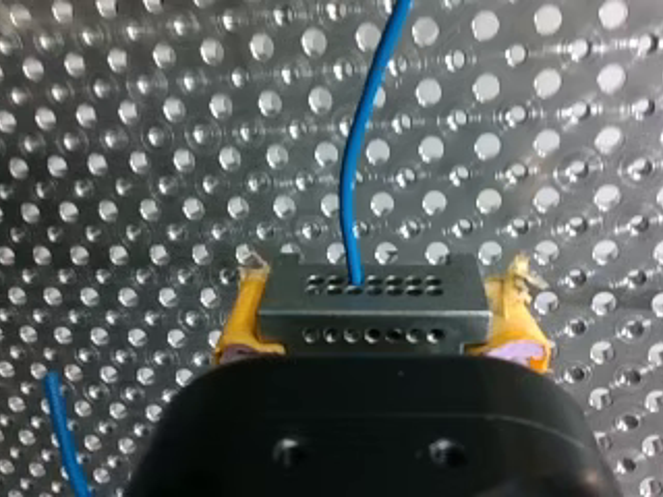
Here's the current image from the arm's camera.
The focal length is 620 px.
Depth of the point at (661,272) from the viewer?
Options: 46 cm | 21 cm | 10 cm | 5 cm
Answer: 21 cm
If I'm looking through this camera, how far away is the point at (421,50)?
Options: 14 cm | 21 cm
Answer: 21 cm
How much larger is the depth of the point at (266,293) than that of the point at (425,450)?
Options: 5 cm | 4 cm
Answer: 5 cm
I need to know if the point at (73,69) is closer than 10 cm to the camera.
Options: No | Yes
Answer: No
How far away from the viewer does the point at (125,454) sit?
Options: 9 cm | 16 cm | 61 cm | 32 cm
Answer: 32 cm
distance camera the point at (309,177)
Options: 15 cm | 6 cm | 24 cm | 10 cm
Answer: 24 cm
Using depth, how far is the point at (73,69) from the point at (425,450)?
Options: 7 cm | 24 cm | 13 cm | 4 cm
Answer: 24 cm
